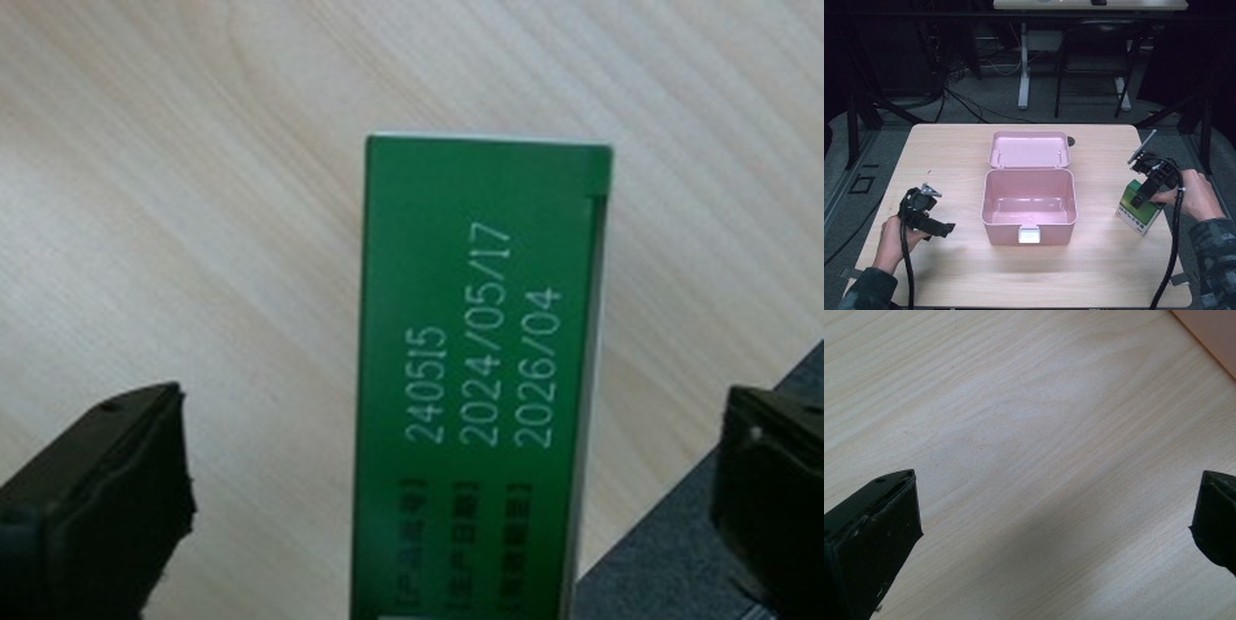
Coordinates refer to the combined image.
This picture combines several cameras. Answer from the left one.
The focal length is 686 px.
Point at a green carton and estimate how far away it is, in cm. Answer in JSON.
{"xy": [479, 457], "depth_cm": 8.2}
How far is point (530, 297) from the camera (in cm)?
7.9
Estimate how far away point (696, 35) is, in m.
0.21
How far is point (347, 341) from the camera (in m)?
0.22
